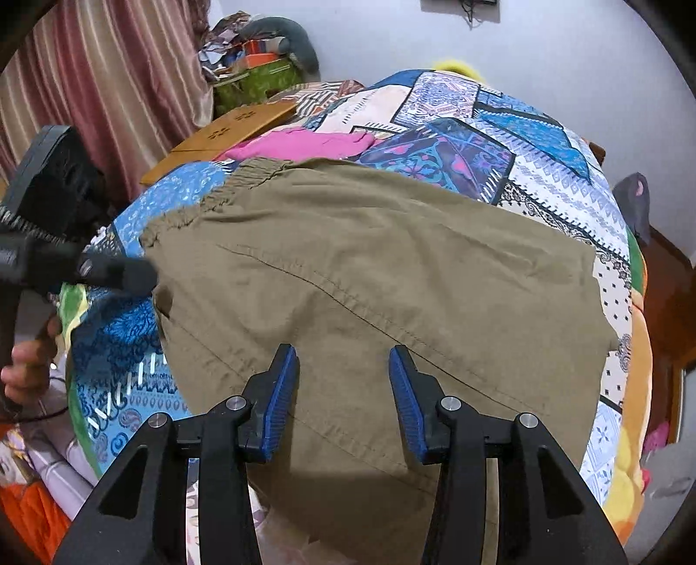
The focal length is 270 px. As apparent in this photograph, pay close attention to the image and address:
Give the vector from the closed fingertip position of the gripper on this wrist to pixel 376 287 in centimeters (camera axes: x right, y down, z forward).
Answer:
(1.9, -3.7, 2.3)

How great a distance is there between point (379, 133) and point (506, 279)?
45.6cm

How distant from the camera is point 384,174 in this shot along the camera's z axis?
0.786 ft

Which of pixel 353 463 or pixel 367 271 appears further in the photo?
pixel 367 271

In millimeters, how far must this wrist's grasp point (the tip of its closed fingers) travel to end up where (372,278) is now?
53

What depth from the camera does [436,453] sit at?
0.198 ft

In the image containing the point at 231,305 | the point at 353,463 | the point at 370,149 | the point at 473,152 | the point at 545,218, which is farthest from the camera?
the point at 370,149

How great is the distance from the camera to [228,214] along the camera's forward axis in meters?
0.195

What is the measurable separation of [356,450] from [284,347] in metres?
0.054

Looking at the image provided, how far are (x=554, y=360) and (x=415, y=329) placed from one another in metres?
0.100

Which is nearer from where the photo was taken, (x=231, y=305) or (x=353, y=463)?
(x=353, y=463)

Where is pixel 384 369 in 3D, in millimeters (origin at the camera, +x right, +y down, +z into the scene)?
(21, 39, 125)

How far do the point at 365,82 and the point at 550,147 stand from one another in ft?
4.832

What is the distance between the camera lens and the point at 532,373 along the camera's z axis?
0.122 metres

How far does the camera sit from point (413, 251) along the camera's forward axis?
0.171 m

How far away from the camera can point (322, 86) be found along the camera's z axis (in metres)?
0.926

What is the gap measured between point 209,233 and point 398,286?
143 mm

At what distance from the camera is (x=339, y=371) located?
0.124m

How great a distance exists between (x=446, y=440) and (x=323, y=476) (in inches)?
2.32

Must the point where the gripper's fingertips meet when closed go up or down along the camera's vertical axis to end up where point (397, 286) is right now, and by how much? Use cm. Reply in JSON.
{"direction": "up", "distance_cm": 3.7}

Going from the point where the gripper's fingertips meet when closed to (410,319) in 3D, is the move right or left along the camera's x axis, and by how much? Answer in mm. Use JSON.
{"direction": "right", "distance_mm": 37}

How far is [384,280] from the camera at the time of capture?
0.156 metres

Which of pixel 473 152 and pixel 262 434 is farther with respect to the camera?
pixel 473 152

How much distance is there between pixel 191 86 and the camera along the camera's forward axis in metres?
1.194

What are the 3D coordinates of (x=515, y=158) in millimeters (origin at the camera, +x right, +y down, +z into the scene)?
(251, -185, 292)

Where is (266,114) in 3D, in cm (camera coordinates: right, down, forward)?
(-24.8, -58.5, 74.3)

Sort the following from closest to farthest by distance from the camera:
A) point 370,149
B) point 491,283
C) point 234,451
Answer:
point 234,451, point 491,283, point 370,149
